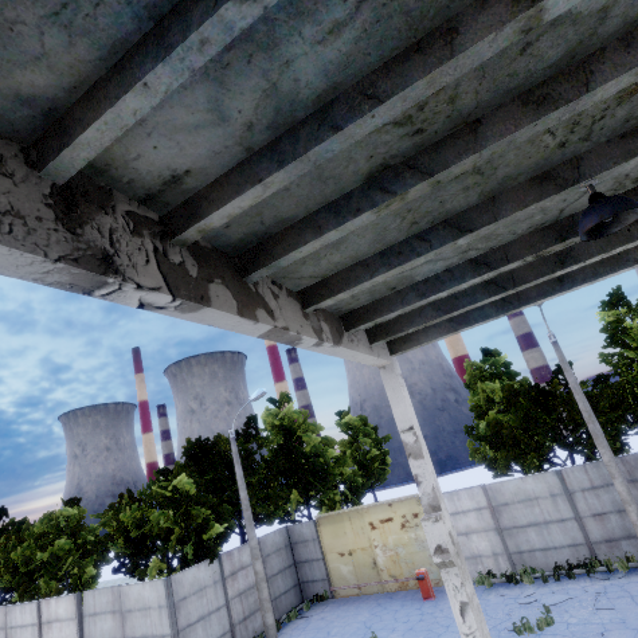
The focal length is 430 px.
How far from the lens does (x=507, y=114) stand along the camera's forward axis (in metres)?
3.54

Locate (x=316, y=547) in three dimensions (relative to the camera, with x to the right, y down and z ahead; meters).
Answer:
(-0.21, 11.92, 22.11)

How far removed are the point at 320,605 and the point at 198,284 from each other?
2230 cm

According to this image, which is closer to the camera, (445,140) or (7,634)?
(445,140)

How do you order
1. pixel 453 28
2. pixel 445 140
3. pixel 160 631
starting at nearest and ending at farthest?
pixel 453 28
pixel 445 140
pixel 160 631

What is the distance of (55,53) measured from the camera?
233cm

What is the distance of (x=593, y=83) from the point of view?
3.29m

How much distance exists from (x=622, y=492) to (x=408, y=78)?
18669 mm

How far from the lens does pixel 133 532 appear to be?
1976 cm

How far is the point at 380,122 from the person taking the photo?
306cm

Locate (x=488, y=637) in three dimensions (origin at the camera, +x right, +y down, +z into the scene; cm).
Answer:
(271, 515, 697)

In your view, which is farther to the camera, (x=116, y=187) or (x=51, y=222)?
(x=116, y=187)

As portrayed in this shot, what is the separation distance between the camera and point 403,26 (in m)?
2.78

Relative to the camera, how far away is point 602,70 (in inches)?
129

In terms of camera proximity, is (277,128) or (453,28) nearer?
(453,28)

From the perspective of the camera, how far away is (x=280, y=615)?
20.1m

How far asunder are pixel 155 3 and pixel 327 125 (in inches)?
50.0

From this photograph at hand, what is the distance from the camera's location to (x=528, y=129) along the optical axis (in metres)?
3.49

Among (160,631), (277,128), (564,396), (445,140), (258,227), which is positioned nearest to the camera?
(277,128)

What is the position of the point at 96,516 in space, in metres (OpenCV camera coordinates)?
(-12.42, 10.97, 22.87)

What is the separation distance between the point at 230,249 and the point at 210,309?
0.90 m

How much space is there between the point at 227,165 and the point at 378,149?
1267 mm

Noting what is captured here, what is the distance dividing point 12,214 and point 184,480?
1986 centimetres
